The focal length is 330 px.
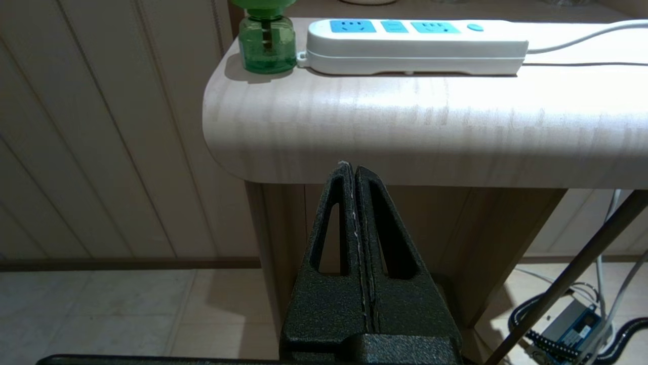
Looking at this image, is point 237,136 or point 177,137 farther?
point 177,137

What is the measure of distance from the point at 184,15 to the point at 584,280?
117.2 cm

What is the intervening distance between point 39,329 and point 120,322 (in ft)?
0.731

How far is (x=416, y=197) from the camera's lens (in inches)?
29.70

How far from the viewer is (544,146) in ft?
0.785

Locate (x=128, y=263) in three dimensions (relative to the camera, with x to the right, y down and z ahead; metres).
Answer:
(-0.628, 0.238, 1.025)

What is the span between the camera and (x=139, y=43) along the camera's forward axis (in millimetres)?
594

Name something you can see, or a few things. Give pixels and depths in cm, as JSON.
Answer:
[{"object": "bottle", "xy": [267, 45], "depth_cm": 25.0}, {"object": "strip", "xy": [415, 45], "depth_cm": 24.7}]

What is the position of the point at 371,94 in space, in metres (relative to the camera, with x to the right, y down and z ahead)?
(0.031, -0.068, 0.242)

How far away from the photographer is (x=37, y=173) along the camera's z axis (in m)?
0.802

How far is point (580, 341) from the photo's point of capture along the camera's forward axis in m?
0.787

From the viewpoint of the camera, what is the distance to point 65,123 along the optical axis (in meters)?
0.707

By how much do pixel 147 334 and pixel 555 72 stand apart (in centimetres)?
103.2

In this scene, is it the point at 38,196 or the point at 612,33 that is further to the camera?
the point at 38,196

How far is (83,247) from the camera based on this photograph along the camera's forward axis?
1018 millimetres

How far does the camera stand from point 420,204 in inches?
30.26

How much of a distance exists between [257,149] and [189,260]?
2.947 feet

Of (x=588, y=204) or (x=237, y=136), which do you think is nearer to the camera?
(x=237, y=136)
